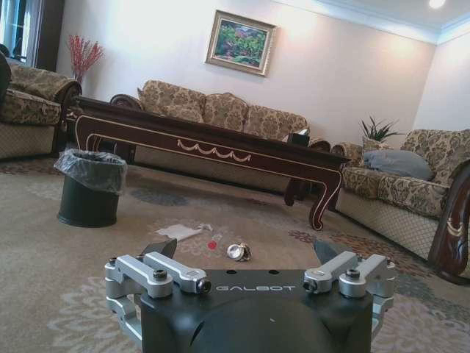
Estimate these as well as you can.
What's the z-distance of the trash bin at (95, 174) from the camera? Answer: Approximately 1082mm
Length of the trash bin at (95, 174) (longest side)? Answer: Approximately 313mm
